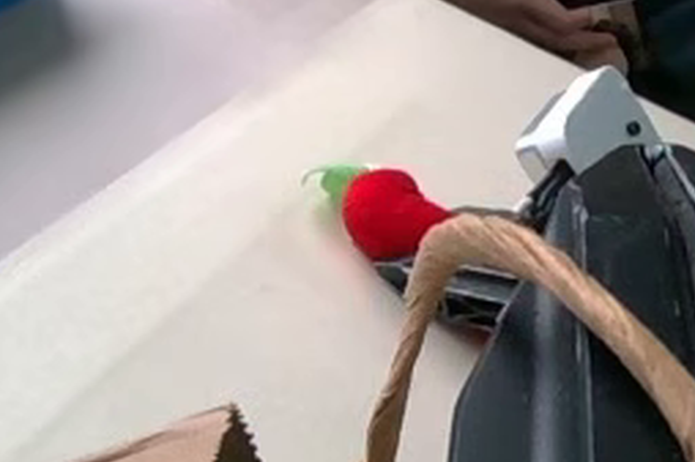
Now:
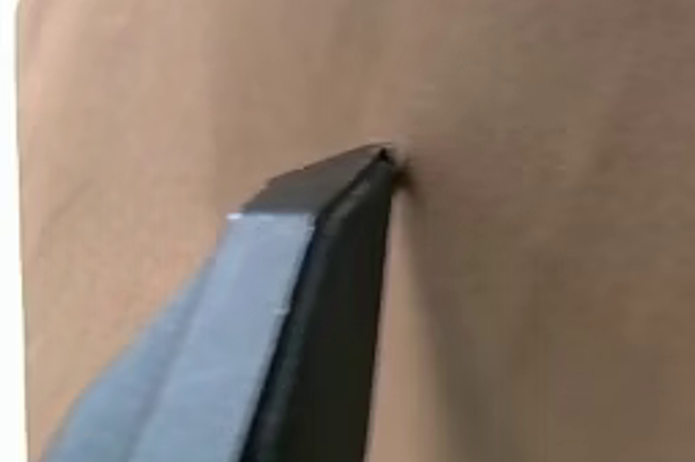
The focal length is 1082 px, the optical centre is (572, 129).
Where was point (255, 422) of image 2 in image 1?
on the gripper
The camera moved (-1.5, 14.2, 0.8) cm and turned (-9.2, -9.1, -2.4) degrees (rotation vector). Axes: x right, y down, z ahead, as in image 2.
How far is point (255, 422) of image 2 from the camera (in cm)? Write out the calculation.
Match in image 1: it moves with the camera, so can't triangulate
Depth by eye: about 6.3 cm
